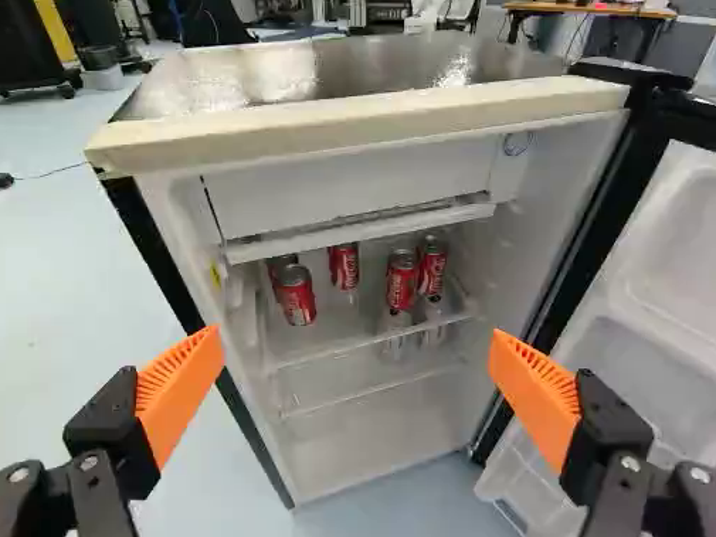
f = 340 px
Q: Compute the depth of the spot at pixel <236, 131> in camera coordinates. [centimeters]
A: Approx. 22.9 cm.
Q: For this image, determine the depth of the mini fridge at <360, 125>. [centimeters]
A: Approx. 25.0 cm.
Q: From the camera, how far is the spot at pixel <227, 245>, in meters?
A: Approx. 0.382 m.
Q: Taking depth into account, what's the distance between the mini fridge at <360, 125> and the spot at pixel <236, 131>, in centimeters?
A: Approx. 8.9 cm.
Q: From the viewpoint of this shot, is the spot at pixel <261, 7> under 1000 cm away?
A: Yes.
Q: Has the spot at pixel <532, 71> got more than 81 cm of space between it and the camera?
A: No.
